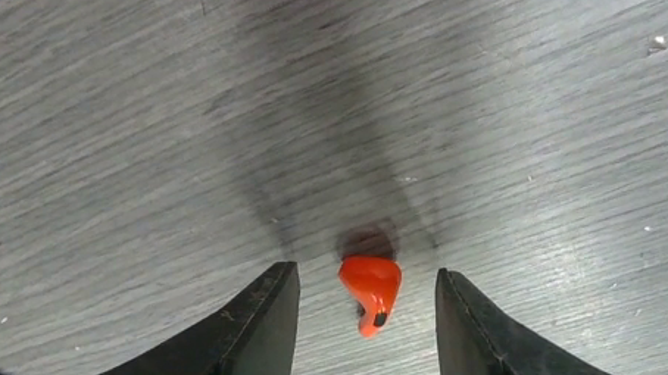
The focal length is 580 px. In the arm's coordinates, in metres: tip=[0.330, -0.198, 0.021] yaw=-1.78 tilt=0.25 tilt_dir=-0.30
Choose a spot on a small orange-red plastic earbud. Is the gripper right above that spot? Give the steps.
Small orange-red plastic earbud: pixel (370, 277)
Spot straight below the gripper: (364, 275)
Error right in the image ≈ 0.002 m
Error up in the image ≈ 0.001 m
Image right, in the arm's axes = (cos(yaw), sin(yaw)) = (cos(-1.78), sin(-1.78)) = (-0.208, -0.978)
Image up, in the arm's axes = (-sin(yaw), cos(yaw)) = (0.978, -0.208)
Move = error right × image right + error up × image up = 0.002 × (-0.208, -0.978) + 0.001 × (0.978, -0.208) = (0.001, -0.002) m
New position = tip + move = (0.330, -0.198) + (0.001, -0.002) = (0.331, -0.200) m
Distance to move = √(0.001² + (-0.002)²) = 0.002 m
Lined up (within 0.02 m)? 0.002 < 0.02, so yes
